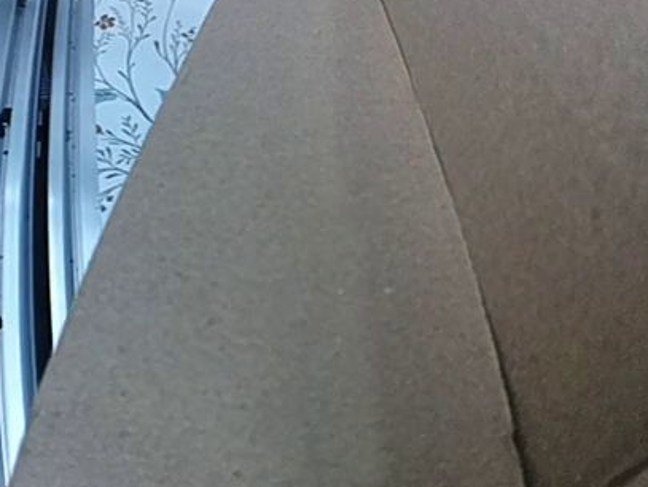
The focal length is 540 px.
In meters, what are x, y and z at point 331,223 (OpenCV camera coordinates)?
(0.001, -0.003, 0.077)

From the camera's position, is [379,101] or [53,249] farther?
[53,249]

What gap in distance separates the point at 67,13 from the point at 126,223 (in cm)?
33.0

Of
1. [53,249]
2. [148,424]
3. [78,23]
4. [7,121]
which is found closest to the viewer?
[148,424]

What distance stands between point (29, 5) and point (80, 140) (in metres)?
0.14

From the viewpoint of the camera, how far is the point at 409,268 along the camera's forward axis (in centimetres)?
7.2

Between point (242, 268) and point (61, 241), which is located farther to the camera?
point (61, 241)

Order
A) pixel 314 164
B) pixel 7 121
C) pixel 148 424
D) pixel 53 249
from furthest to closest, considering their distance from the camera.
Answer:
pixel 7 121
pixel 53 249
pixel 314 164
pixel 148 424

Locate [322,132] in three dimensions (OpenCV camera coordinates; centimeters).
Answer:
(0.0, -1.9, 9.3)

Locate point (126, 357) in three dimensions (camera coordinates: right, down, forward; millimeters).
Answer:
(-22, 13, 59)

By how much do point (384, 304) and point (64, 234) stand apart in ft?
0.77

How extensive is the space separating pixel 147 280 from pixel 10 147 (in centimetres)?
25.8

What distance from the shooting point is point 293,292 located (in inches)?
2.67

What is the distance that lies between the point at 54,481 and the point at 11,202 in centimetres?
25.1

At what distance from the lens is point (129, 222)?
0.07m

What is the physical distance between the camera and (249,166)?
85mm

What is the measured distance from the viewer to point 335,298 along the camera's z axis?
0.07m

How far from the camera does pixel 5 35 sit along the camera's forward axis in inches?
11.86

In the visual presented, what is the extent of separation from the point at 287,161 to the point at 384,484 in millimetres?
53

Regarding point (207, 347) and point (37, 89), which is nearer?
point (207, 347)

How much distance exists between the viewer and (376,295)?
68 mm

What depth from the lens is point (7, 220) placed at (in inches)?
9.74

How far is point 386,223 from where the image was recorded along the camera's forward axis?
78mm
